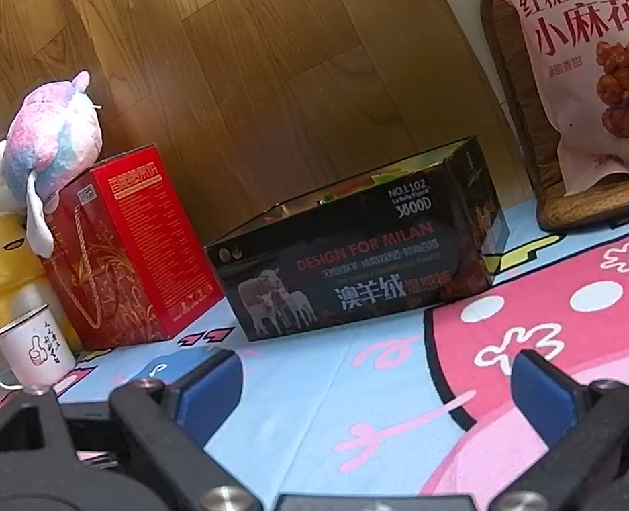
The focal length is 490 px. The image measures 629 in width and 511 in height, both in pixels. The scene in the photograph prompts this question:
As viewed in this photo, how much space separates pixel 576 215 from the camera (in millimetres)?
311

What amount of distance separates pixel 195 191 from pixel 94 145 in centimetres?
13.9

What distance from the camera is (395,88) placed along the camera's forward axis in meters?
0.456

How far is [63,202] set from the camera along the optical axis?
1.685 ft

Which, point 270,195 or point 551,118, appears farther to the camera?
point 270,195

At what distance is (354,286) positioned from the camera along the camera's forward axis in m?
0.332

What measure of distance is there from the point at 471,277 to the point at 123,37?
1.640ft

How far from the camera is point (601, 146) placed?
0.340 meters

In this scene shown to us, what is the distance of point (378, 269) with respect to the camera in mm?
318

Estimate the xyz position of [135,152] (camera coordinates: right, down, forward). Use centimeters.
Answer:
(-19.7, -11.0, 51.7)

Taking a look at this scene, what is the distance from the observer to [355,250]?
320 mm

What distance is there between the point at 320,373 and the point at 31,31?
2.078 ft

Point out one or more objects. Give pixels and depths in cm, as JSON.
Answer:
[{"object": "wood-grain board", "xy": [253, 30], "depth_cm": 47.5}]

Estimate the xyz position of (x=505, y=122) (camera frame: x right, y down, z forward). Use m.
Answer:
(0.180, -0.127, 0.443)

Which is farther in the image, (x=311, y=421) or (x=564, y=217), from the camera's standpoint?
(x=564, y=217)

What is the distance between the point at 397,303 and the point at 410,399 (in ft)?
0.342

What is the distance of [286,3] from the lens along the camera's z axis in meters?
0.450
